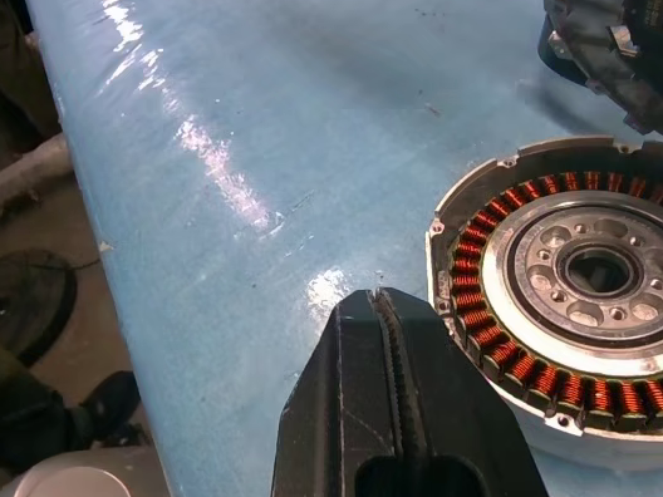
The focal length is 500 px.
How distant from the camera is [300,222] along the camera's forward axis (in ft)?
0.695

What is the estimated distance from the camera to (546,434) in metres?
0.124

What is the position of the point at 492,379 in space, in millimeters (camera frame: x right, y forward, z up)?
(43, 133, -35)

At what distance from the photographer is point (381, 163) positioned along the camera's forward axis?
0.220 m

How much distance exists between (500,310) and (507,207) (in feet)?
0.124

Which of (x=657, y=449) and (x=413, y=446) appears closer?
(x=413, y=446)

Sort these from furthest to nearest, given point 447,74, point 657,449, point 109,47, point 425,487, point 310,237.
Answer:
point 109,47 → point 447,74 → point 310,237 → point 657,449 → point 425,487

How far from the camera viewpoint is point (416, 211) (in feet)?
0.656

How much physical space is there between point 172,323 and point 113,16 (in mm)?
306

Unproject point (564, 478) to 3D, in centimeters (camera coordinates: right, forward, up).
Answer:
(6.5, 13.9, -6.5)

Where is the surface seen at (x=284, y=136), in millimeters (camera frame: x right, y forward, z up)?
(-24, 248, 56)

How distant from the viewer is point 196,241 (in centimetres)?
22.0

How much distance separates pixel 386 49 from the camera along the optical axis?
27.0cm

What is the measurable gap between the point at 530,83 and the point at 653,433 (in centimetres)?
16.3

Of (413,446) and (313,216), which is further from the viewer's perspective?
(313,216)

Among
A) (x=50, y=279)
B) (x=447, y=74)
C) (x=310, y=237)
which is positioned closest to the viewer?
(x=310, y=237)

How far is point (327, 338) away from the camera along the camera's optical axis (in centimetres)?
7.9

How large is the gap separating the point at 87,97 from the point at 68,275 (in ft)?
2.466

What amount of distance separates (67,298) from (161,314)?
0.867 m

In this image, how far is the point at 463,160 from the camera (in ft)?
0.688

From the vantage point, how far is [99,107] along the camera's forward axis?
0.311 meters

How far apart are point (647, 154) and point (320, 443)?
0.145 m

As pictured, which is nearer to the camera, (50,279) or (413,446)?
(413,446)
